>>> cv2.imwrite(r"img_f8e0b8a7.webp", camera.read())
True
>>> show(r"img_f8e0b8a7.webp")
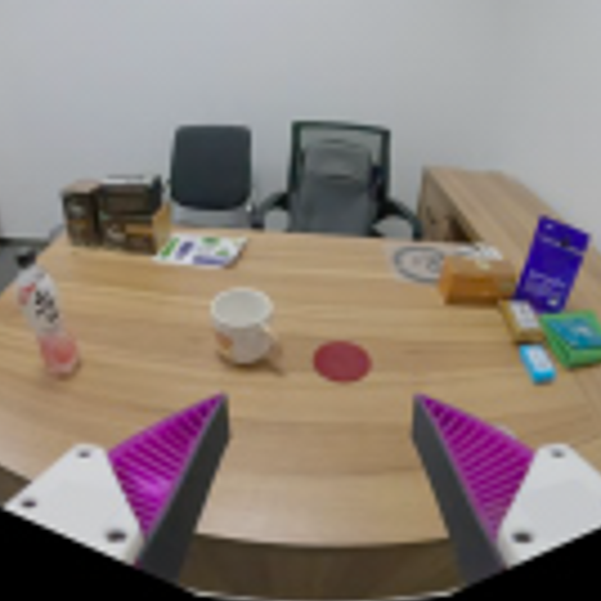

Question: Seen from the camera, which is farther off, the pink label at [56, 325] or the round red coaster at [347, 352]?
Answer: The round red coaster.

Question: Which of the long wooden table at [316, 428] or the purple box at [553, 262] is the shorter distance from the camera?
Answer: The long wooden table.

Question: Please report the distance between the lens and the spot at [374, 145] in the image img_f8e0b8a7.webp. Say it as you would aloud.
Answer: One hundred fifty-five centimetres.

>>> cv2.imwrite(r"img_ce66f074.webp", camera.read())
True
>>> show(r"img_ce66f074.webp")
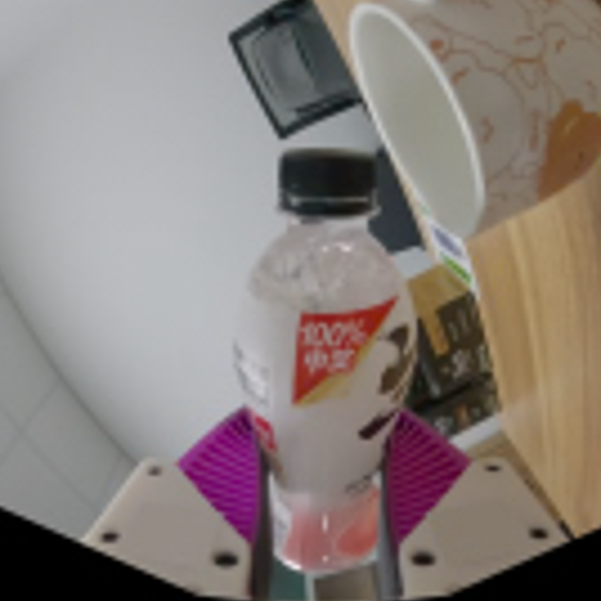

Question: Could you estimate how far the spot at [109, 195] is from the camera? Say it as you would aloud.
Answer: One hundred fifty-eight centimetres.

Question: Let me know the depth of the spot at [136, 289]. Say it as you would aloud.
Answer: One hundred seventy-six centimetres.

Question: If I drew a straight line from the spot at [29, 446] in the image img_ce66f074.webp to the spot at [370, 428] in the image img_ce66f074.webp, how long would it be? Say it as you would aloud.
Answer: Two hundred eight centimetres.

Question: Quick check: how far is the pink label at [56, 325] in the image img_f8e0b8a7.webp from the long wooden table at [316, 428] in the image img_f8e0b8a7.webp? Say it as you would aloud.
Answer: Forty centimetres.

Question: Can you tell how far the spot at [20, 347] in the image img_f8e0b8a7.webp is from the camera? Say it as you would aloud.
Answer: Fifty-seven centimetres.

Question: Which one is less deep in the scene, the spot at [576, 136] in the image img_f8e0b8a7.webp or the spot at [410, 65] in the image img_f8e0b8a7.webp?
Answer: The spot at [576, 136] in the image img_f8e0b8a7.webp.

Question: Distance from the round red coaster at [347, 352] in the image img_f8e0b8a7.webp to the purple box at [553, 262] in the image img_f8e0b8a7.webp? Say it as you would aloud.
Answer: Forty-seven centimetres.

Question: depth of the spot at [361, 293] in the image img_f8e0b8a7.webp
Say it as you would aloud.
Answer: Seventy-seven centimetres.

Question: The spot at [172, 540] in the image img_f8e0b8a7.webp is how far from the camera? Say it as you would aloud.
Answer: Eight centimetres.

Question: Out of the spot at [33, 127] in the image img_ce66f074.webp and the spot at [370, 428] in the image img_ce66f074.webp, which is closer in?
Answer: The spot at [370, 428] in the image img_ce66f074.webp.

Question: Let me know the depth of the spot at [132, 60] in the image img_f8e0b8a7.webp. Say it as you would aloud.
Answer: One hundred sixty centimetres.

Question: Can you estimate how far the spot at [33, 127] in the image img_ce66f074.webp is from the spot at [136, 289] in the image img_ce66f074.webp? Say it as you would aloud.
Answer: Ninety-seven centimetres.

